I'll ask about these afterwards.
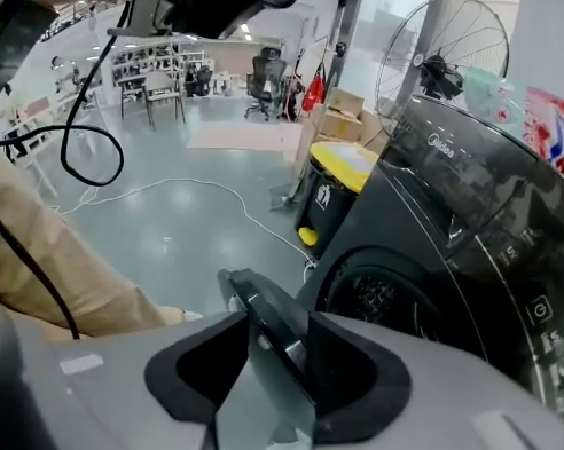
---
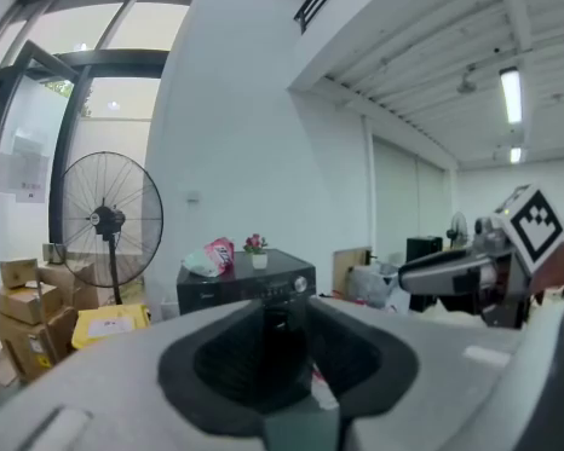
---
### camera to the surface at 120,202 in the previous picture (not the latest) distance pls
roughly 99.9 cm

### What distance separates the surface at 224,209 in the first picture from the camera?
roughly 110.0 cm

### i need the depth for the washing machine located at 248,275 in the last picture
roughly 71.8 cm

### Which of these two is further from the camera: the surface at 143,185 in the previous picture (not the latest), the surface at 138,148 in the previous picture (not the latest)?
the surface at 138,148 in the previous picture (not the latest)

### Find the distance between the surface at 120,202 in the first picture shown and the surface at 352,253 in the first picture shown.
roughly 150.9 cm

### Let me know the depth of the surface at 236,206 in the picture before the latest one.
roughly 113.6 cm

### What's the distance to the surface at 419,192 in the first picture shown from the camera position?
roughly 18.5 cm

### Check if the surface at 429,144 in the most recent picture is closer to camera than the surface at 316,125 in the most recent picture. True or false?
false

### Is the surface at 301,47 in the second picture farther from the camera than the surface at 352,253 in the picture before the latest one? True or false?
true

